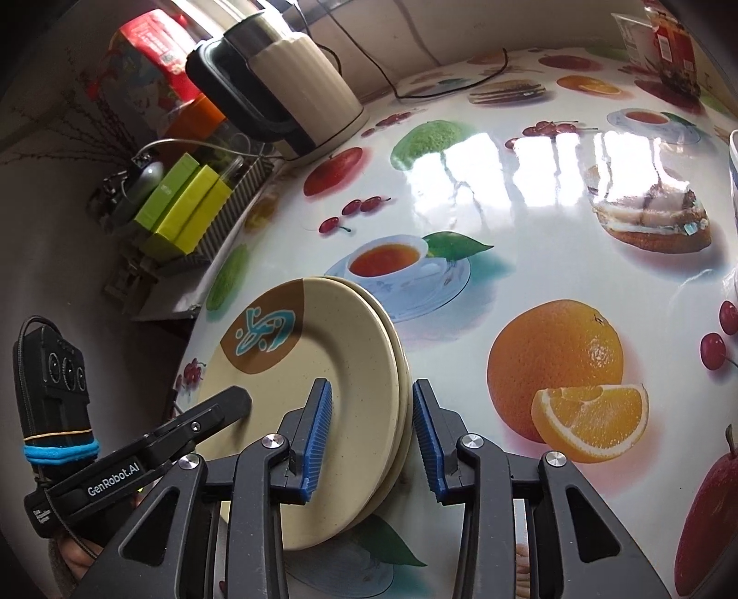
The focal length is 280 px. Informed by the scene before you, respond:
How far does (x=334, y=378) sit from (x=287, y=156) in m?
0.365

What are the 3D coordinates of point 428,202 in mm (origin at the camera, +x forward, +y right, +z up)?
(188, 43, 79)

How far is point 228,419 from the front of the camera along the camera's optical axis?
14.2 cm

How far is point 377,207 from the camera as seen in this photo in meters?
0.217

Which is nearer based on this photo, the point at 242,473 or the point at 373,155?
the point at 242,473

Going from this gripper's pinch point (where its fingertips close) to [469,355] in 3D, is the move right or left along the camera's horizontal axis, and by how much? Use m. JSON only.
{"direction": "right", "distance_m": 0.046}

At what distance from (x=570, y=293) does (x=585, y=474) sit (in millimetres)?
82

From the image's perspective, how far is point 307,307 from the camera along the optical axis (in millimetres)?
154

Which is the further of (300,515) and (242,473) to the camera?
(300,515)

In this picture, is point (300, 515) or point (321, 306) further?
point (321, 306)

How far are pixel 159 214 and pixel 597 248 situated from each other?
0.547 metres

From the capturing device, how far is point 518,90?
0.207m

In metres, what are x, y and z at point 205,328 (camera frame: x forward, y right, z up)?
(0.288, -0.187, -0.017)

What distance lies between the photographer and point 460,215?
0.551 feet

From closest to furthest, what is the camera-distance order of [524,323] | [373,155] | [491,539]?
[491,539], [524,323], [373,155]

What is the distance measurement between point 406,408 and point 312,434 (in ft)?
0.134

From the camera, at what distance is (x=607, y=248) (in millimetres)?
106

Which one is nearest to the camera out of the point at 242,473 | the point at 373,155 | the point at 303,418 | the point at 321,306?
the point at 242,473

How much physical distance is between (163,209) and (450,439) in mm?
511

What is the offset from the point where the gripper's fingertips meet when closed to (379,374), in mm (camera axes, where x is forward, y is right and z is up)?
(-20, 3, 13)

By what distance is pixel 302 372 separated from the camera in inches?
5.69

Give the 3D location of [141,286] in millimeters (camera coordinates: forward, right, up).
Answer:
(643, -676, 80)

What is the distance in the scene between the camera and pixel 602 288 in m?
0.101

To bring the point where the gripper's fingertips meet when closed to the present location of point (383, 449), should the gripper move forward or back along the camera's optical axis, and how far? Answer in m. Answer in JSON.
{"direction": "back", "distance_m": 0.036}

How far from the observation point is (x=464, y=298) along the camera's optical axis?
0.462ft

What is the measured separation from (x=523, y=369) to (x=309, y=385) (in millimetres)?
103

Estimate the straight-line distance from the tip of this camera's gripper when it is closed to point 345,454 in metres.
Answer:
0.034
